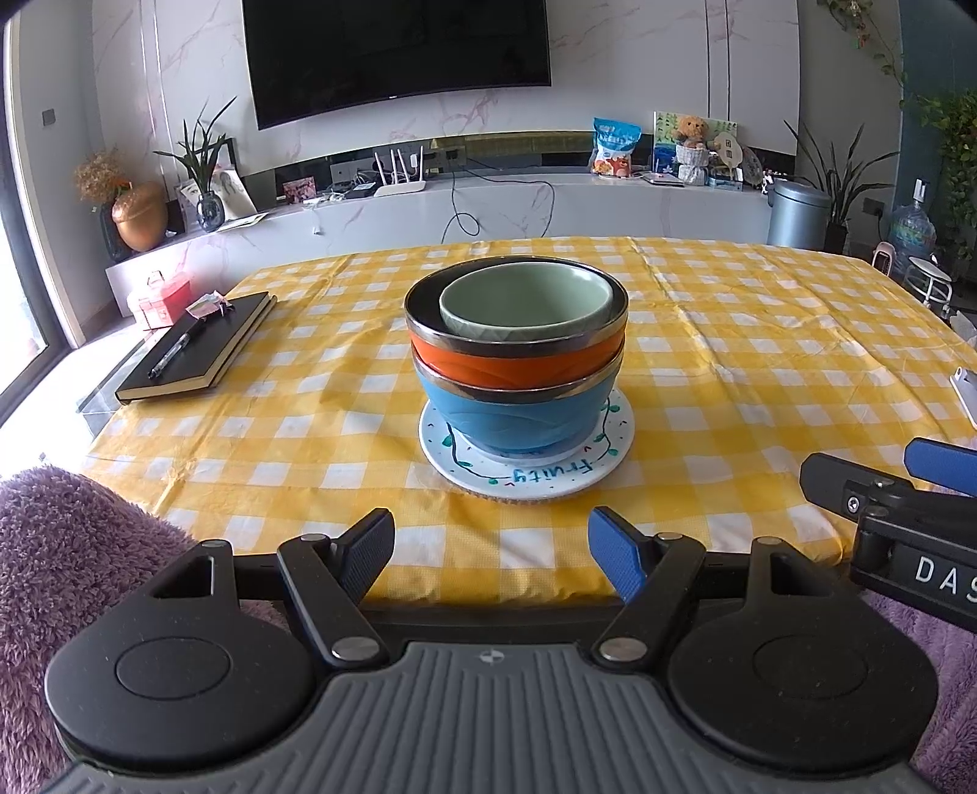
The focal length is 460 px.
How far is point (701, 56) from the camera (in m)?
1.284
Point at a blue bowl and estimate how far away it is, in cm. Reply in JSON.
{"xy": [537, 428], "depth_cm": 23.9}
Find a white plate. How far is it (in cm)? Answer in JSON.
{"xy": [520, 480], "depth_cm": 26.5}
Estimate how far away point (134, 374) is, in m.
0.397
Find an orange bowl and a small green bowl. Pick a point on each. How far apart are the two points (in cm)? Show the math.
Orange bowl: pixel (473, 371), depth ~ 21.8 cm
Small green bowl: pixel (513, 302), depth ~ 27.0 cm
Gap across the image ~ 5.1 cm
Depth gap = 27.0 - 21.8 = 5.2 cm
Straight-line distance = sqrt(gap across the image**2 + depth gap**2) = sqrt(5.1**2 + 5.2**2) = 7.3 cm
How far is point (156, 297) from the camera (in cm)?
148.4
